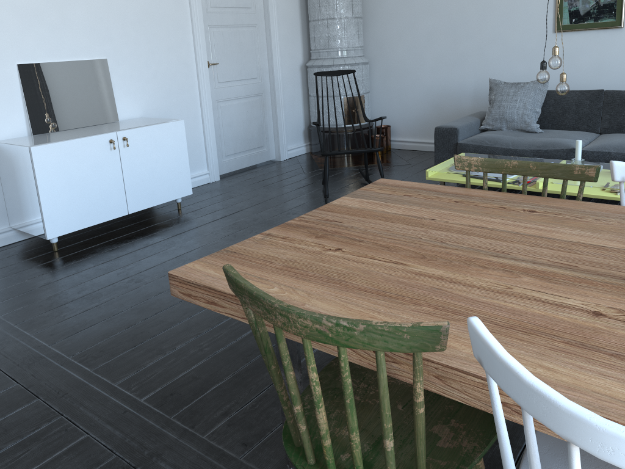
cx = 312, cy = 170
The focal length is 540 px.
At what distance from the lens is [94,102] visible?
13.8 ft

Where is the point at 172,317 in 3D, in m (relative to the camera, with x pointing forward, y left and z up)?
(2.60, 0.68, -0.71)

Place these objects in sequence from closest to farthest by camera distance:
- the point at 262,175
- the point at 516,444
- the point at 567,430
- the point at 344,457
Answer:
the point at 567,430 → the point at 344,457 → the point at 516,444 → the point at 262,175

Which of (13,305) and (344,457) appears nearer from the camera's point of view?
(344,457)

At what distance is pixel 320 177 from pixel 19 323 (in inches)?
119

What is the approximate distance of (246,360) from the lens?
86.5 inches

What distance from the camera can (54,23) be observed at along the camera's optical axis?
12.9 ft

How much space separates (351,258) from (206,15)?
429cm

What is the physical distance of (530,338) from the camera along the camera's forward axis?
0.93m

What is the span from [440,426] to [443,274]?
1.03 ft

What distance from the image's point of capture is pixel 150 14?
457cm

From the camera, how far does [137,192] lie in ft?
13.1

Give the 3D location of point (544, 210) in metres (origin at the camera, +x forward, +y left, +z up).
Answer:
(1.59, -0.69, -0.12)

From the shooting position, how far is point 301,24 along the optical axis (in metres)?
6.15

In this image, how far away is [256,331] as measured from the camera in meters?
1.06

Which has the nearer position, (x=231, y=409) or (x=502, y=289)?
(x=502, y=289)

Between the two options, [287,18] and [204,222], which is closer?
[204,222]

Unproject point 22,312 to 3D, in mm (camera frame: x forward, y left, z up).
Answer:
(2753, 1484, -727)

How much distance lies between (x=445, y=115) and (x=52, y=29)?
3.89 m

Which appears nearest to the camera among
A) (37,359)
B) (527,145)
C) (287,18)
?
(37,359)

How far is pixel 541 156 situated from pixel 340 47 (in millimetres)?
2546

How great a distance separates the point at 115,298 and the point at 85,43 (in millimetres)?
2223

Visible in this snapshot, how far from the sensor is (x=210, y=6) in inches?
203
